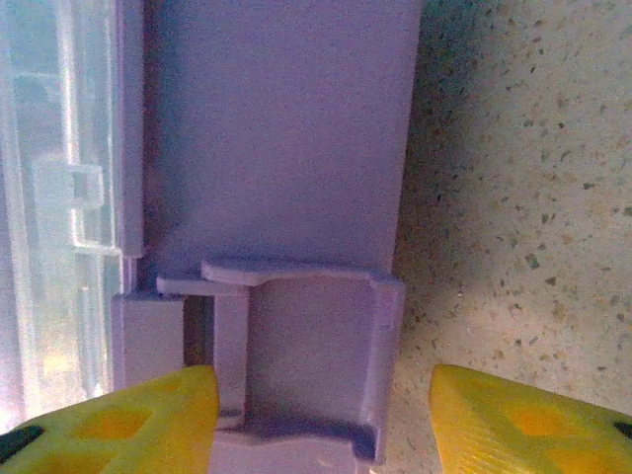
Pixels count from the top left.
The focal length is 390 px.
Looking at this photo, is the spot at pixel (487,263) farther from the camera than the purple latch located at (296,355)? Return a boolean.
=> true
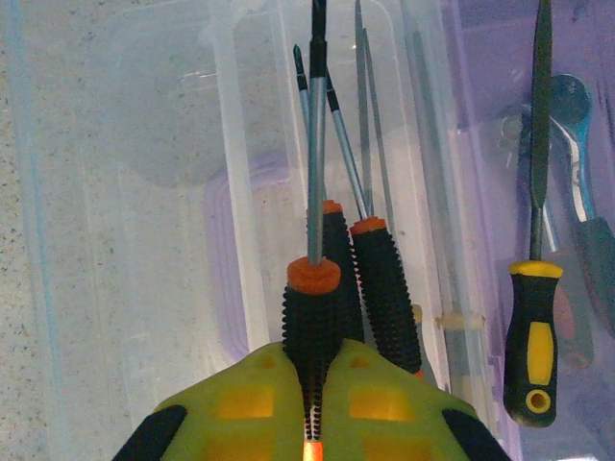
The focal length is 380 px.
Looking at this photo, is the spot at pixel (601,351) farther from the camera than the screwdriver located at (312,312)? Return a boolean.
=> true
